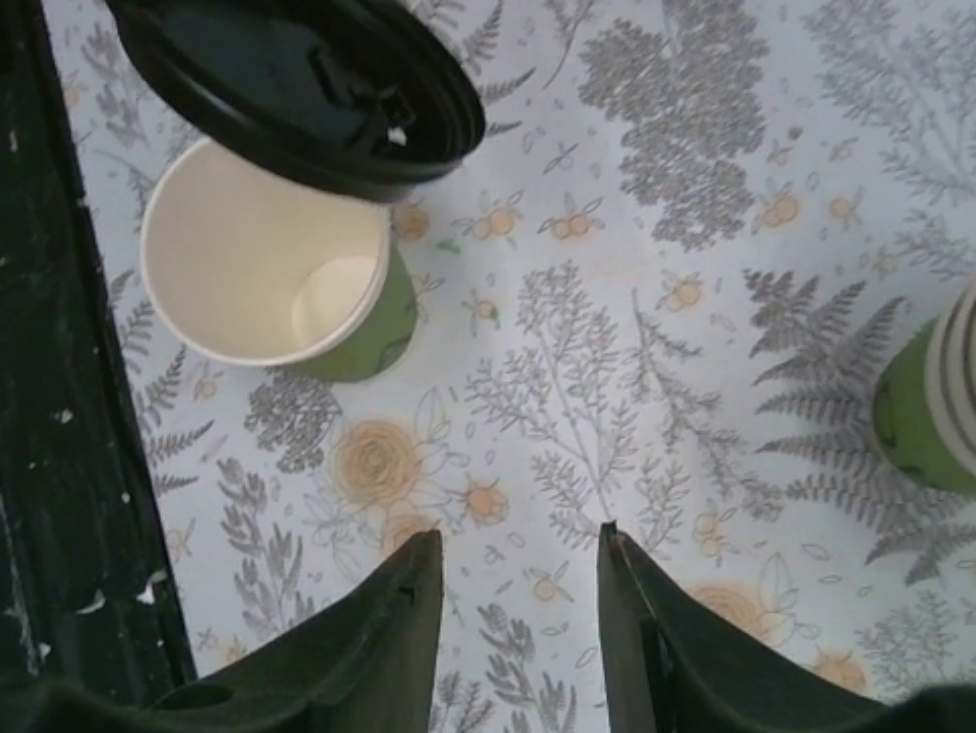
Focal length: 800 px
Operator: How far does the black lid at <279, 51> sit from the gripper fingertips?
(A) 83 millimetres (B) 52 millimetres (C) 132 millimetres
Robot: C
